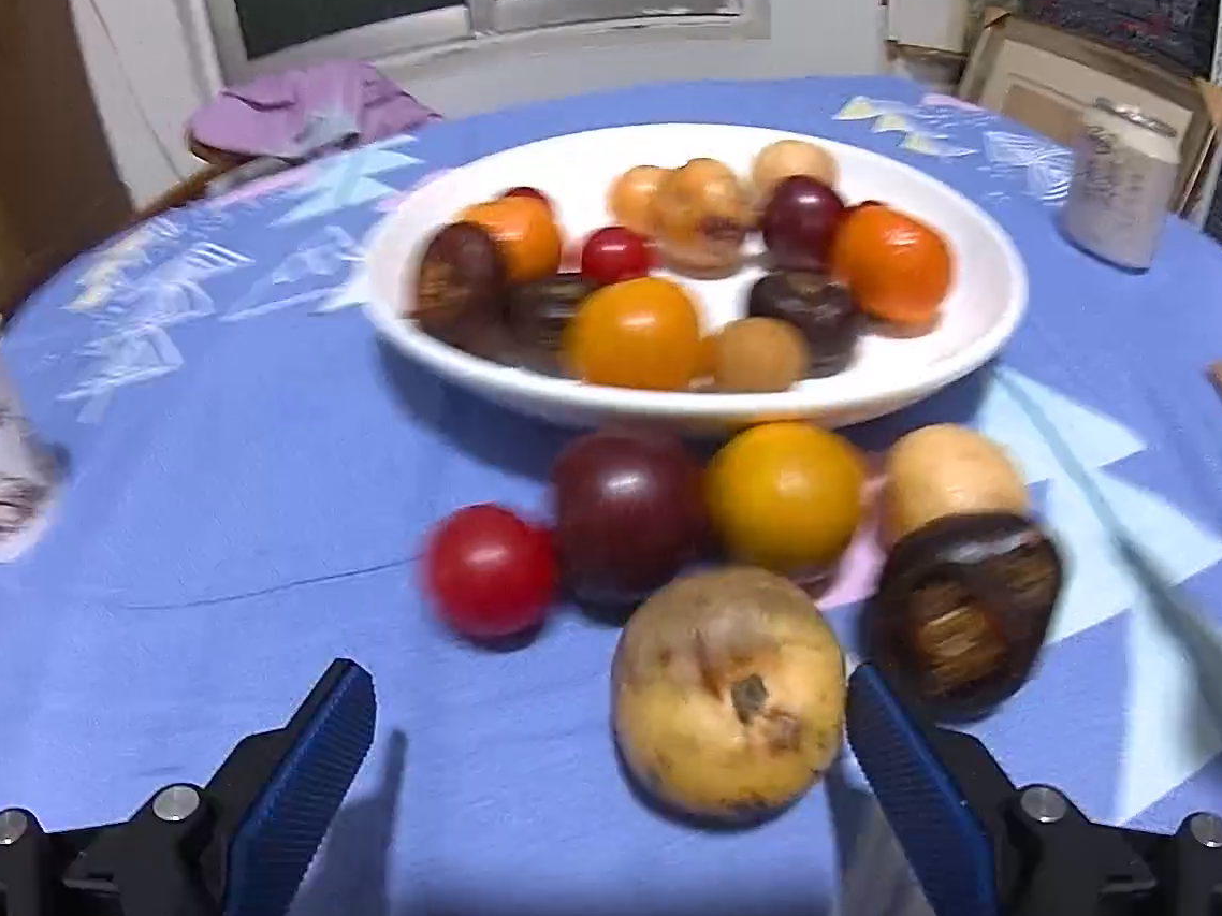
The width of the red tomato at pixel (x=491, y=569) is three centimetres.
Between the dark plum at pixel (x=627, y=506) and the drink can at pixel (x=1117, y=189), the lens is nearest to the dark plum.
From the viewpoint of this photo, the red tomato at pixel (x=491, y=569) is fourteen centimetres away.
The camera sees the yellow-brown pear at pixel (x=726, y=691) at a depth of ten centimetres.
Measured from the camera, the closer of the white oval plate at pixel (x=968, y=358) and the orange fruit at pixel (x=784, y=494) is the orange fruit.
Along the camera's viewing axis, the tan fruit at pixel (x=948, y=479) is fourteen centimetres out.
